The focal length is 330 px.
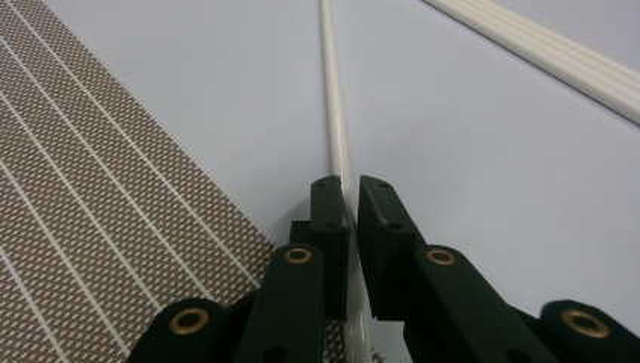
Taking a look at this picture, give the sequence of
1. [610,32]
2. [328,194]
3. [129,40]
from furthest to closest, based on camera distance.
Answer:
[610,32], [129,40], [328,194]

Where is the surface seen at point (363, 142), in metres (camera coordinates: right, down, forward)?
(0.017, -0.016, 0.132)

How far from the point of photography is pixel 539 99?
0.490ft

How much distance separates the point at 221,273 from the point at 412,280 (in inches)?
2.43

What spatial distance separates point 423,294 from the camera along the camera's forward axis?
2.53 inches

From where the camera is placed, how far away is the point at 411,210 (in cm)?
11.9

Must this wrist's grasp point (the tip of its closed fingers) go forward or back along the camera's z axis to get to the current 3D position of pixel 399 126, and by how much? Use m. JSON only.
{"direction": "forward", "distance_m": 0.024}

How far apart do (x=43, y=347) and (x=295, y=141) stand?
0.100 meters

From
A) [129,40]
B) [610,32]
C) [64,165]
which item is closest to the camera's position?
[64,165]

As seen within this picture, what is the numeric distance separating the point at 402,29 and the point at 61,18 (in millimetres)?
169

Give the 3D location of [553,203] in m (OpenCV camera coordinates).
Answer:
(0.089, 0.008, 0.124)

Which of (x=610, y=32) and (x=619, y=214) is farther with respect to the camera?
(x=610, y=32)

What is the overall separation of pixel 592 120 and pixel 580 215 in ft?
0.170

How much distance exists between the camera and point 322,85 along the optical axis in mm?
146

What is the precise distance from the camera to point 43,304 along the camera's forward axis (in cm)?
9.7

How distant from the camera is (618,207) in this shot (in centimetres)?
12.4

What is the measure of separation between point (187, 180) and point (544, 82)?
0.166 metres

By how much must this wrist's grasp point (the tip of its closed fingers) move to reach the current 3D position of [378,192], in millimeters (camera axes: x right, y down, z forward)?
(6, -4, -25)

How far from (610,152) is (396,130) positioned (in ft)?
0.298

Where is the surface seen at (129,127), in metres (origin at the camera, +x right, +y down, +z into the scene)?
(-0.076, -0.021, 0.129)

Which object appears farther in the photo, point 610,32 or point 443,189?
point 610,32

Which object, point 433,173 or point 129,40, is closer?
point 433,173

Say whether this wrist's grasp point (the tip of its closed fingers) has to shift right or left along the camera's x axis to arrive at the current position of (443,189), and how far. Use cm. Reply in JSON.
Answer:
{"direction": "right", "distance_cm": 3.7}

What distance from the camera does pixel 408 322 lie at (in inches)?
2.94

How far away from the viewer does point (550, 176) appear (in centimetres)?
12.9

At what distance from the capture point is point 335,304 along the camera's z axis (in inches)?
3.08

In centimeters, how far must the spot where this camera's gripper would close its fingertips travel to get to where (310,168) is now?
2.2
